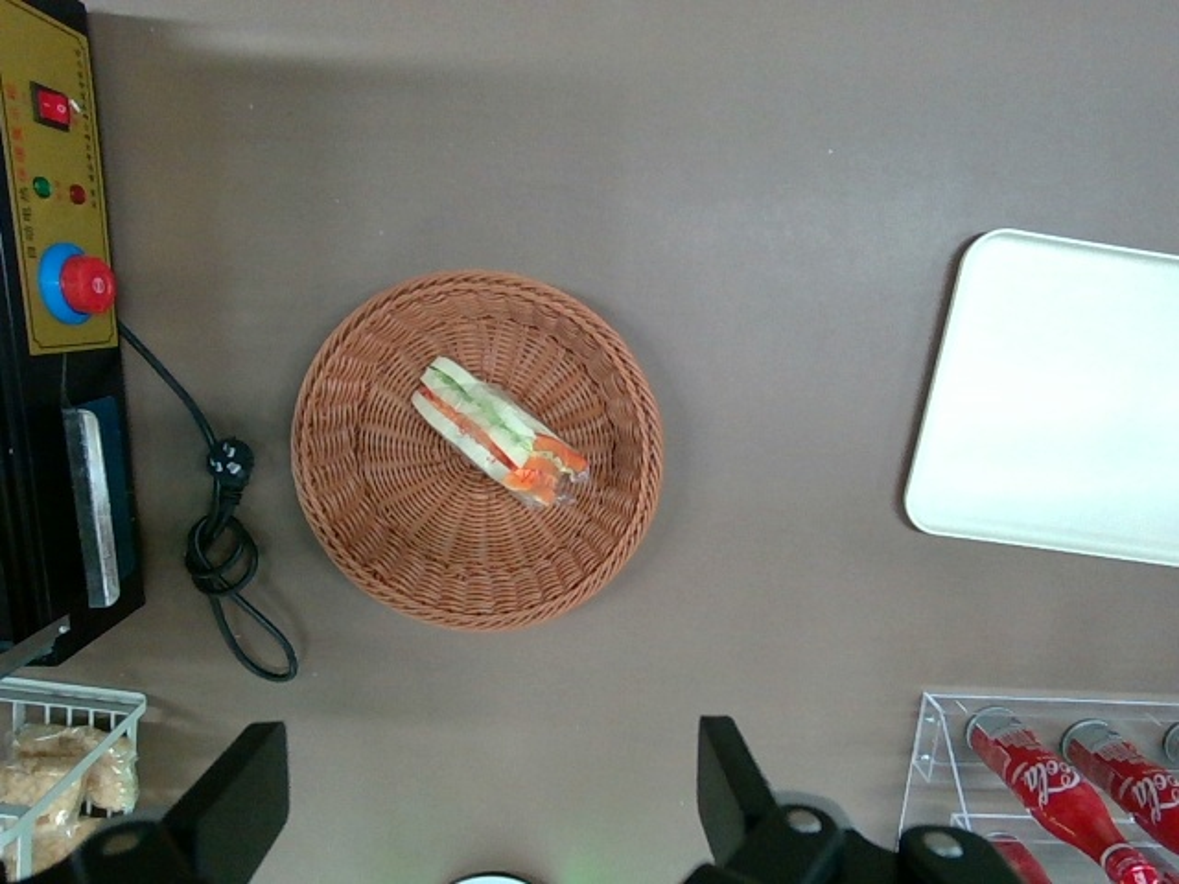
Assuming x increases rightward, does the round reddish-brown wicker basket at (369, 498) have a smaller x-coordinate than the image's centre pixel? Yes
Which way should the camera pan to bring the cream-beige tray at (1058, 396) to the centre of the view, left or right? Right
If the photo were flipped vertically, which side would the cream-beige tray at (1058, 396) be on, left or right? Right
